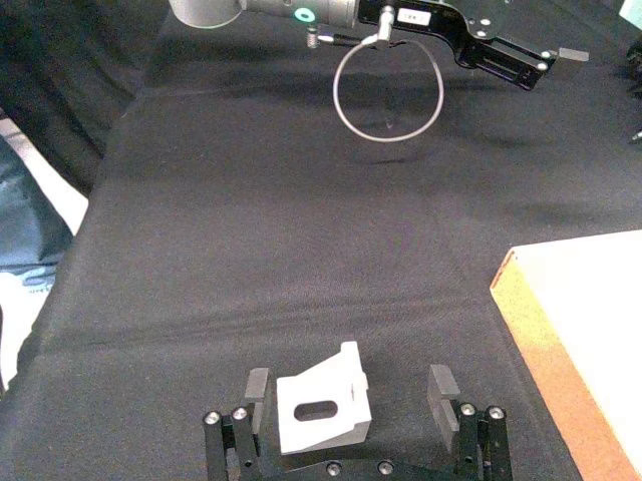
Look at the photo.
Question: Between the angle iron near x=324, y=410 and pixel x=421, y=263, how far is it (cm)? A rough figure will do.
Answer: roughly 11 centimetres

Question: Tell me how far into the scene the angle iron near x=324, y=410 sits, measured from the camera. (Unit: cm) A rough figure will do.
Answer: roughly 20 centimetres

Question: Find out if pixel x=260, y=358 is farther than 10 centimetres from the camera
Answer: yes

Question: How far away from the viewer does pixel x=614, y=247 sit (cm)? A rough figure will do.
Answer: roughly 22 centimetres

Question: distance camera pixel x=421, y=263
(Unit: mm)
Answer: roughly 258 millimetres

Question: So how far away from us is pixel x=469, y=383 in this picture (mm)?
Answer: roughly 207 millimetres

